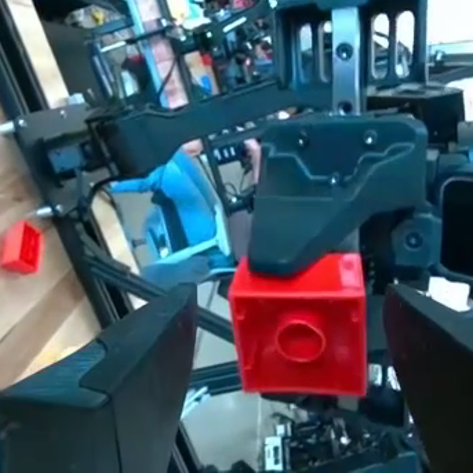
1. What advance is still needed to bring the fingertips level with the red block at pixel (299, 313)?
0.6 in
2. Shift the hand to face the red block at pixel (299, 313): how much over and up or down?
right: 0.1 in / down: 0.5 in
